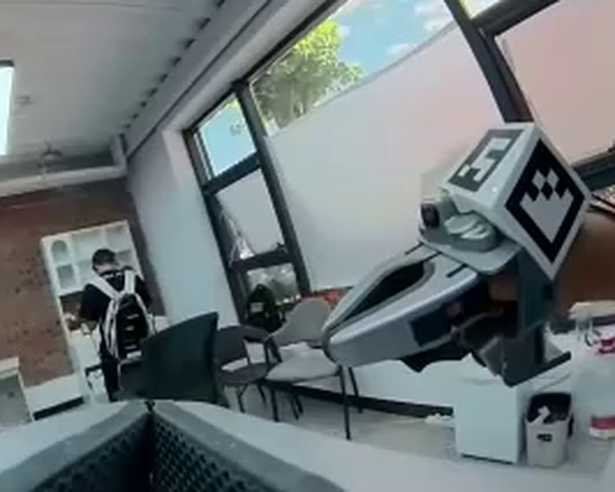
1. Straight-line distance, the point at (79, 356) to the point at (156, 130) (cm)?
Taking depth into account, the point at (79, 356) and the point at (156, 130) are 281.5 cm apart.
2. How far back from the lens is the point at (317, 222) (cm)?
Seen from the camera, the point at (317, 222) lies at a depth of 308.2 cm.
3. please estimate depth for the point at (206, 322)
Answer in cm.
From the lens, the point at (206, 322) is about 191.6 cm away.
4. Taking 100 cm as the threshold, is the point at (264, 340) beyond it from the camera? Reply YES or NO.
YES
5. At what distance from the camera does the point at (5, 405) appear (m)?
The distance between the lens and the point at (5, 405) is 2.418 m.
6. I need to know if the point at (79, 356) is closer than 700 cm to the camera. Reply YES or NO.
YES
